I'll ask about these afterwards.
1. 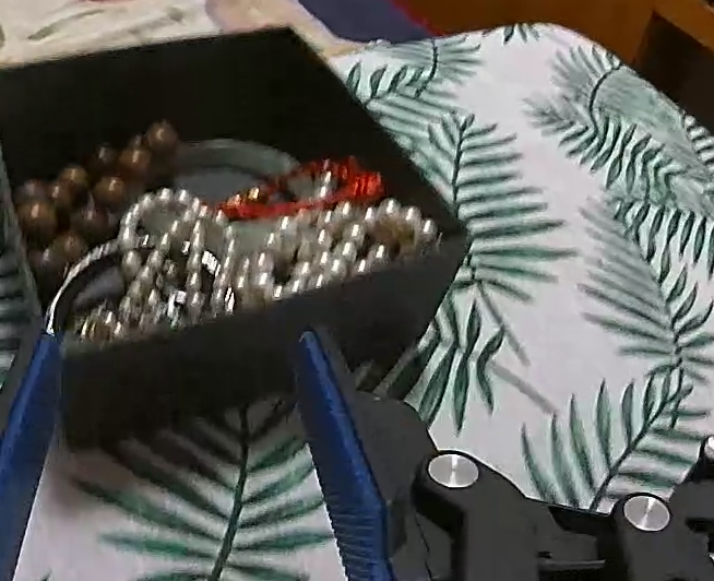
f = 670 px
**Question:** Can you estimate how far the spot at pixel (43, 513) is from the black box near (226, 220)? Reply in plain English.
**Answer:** approx 11.1 cm

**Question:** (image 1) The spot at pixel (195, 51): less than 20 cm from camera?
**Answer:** No.

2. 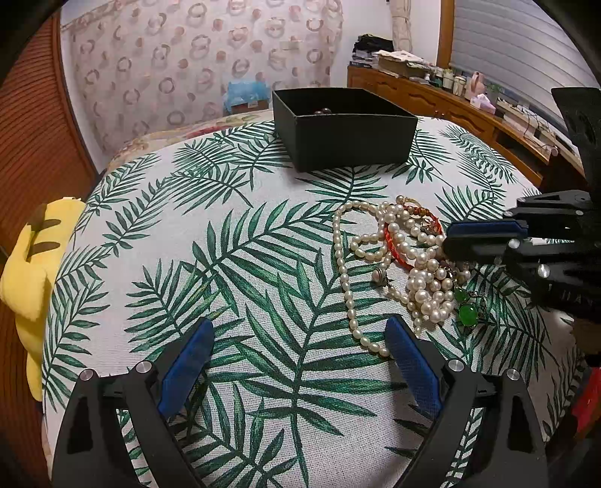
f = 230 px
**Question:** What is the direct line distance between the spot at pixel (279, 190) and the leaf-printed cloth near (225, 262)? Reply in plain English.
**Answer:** Roughly 8.2 cm in a straight line.

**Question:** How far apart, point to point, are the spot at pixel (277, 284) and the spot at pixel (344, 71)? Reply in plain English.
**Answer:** ~239.0 cm

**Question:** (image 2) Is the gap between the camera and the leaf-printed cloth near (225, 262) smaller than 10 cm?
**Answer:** No.

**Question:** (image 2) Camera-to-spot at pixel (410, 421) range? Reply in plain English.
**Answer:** Around 8.3 cm.

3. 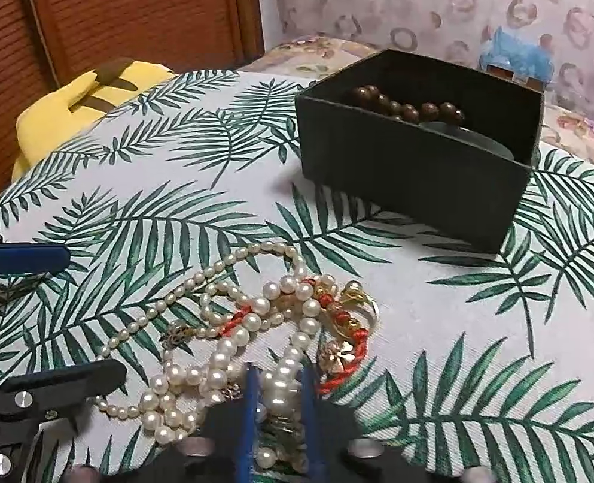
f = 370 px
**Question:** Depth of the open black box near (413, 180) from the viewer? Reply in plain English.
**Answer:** Close to 18.2 cm.

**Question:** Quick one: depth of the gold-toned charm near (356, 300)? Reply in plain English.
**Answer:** Maybe 15.8 cm.

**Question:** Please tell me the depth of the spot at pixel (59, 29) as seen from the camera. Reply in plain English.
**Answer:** The depth is 63.2 cm.

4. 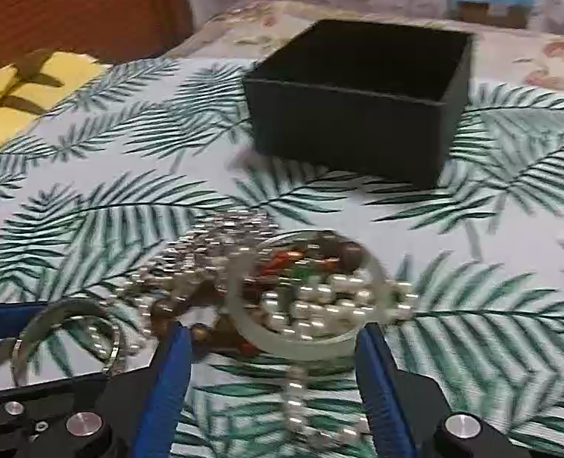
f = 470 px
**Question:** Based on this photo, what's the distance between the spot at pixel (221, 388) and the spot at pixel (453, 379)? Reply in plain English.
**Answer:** Straight line: 9.6 cm.

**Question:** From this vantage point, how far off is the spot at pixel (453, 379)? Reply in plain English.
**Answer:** Depth: 17.5 cm.

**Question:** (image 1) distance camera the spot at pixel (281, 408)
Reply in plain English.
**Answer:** About 21.5 cm from the camera.

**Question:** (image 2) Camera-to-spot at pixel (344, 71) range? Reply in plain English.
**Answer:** The spot at pixel (344, 71) sits about 166.7 cm away.

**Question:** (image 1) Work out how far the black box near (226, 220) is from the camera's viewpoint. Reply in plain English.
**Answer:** I'd estimate 21.9 cm.

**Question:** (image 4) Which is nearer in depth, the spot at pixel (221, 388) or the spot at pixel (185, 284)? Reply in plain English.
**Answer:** The closer one is the spot at pixel (221, 388).

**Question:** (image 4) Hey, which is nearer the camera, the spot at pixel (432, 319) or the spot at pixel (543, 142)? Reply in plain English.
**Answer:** Should be the spot at pixel (432, 319).

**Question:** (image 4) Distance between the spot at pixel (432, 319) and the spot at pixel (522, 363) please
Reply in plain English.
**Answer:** Close to 4.6 cm.

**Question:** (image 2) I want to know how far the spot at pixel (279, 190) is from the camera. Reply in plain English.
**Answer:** The spot at pixel (279, 190) sits about 19.1 cm away.

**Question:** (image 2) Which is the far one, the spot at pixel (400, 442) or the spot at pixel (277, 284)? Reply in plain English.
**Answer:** The spot at pixel (277, 284) is further away.

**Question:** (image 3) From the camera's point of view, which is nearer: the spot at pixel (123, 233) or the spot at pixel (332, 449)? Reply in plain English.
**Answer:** Should be the spot at pixel (332, 449).

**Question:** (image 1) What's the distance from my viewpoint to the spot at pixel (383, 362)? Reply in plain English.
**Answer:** Looks like 23.7 cm.

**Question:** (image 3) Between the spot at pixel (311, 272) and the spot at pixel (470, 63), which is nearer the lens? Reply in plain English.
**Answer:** The closer one is the spot at pixel (311, 272).

